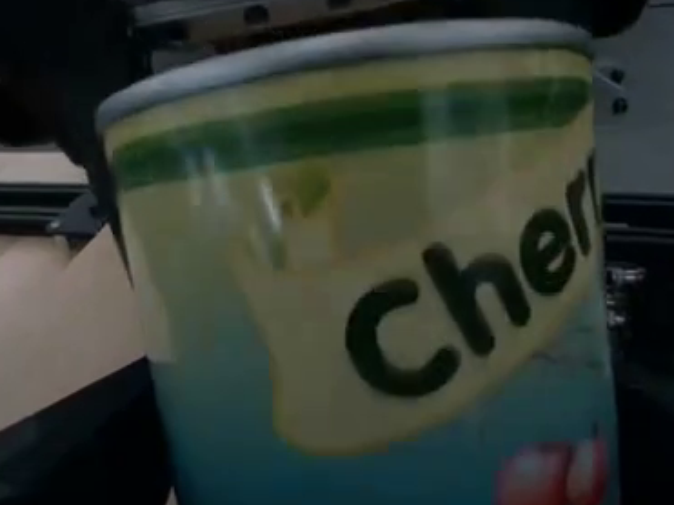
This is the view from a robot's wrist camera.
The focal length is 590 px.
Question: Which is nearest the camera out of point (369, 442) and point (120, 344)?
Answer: point (369, 442)

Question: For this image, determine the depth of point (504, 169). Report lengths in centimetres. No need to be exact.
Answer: 6

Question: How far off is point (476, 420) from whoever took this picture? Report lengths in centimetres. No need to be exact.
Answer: 7

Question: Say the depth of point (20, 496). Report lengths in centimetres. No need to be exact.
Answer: 6

